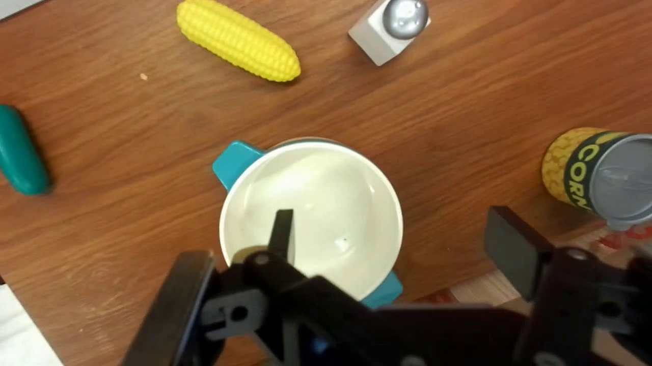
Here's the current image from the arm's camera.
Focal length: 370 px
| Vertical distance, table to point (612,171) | 7 centimeters. |
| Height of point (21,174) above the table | 3 centimeters. |
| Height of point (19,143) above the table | 2 centimeters. |
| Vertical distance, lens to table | 31 centimeters. |
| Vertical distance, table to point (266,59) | 3 centimeters. |
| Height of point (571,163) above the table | 4 centimeters. |
